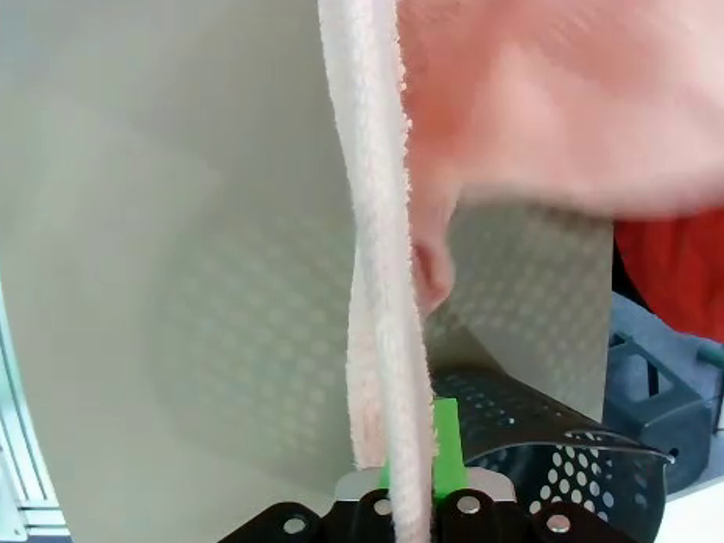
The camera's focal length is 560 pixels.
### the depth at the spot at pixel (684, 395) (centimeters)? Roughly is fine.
122

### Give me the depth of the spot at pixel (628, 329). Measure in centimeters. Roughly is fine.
159

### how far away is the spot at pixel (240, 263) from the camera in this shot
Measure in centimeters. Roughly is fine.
48

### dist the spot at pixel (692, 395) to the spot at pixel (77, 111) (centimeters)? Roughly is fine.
139

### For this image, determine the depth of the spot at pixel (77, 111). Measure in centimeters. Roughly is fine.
43

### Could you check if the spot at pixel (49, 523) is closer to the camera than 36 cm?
no

